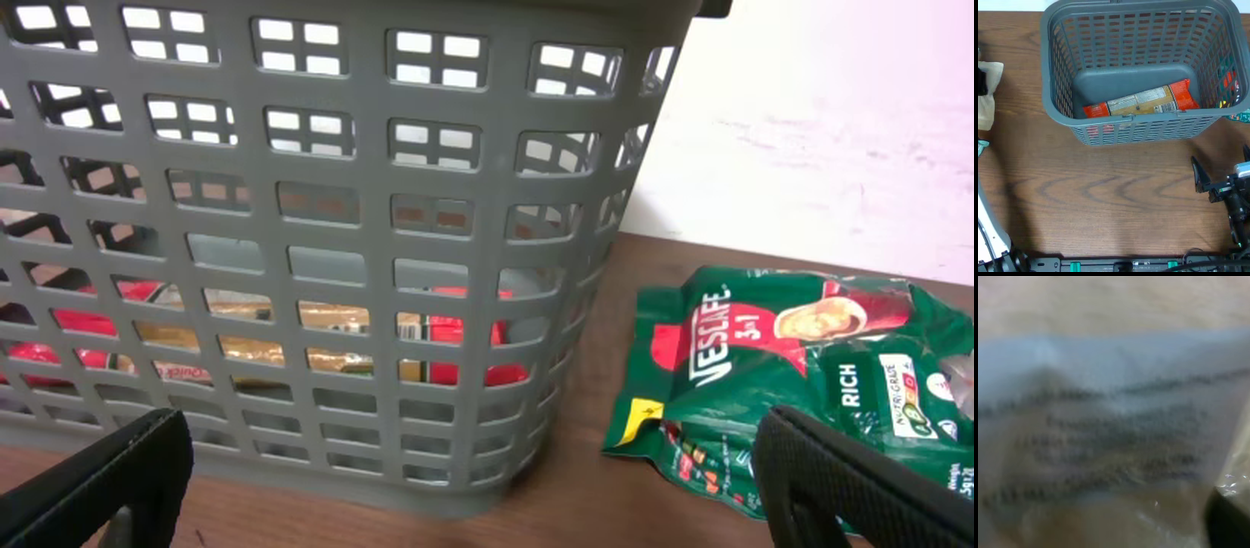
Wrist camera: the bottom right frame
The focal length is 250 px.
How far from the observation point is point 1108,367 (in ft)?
0.285

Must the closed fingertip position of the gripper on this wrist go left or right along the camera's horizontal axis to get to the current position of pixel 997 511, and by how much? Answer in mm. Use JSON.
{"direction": "left", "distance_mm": 53}

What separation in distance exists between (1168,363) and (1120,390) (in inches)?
0.78

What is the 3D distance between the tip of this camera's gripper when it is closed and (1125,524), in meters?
0.017

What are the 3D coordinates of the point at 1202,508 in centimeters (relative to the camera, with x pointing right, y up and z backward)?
(3.8, -4.1, -10.2)

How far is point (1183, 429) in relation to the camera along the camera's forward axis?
0.306ft

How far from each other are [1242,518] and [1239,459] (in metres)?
0.035

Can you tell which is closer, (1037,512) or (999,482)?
(1037,512)

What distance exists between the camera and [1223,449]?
9.4 cm

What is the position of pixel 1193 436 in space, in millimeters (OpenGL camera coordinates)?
(31, -10, -94)

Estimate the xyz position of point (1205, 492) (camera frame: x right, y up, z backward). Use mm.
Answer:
(38, -34, -100)

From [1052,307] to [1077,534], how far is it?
0.090 metres

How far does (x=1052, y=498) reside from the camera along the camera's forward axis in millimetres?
101

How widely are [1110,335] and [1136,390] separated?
0.021 meters

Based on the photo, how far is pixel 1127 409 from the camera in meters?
0.092

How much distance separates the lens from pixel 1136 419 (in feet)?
0.304

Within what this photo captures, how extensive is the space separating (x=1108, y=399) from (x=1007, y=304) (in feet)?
0.149

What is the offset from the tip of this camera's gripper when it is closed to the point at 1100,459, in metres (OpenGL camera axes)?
(-0.010, 0.015, -0.002)

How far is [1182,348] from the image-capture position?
84mm

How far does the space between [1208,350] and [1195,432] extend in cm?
3.1

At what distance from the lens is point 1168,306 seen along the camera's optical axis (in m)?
0.080

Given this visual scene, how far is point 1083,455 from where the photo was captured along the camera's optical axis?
97 millimetres

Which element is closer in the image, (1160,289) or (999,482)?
(1160,289)
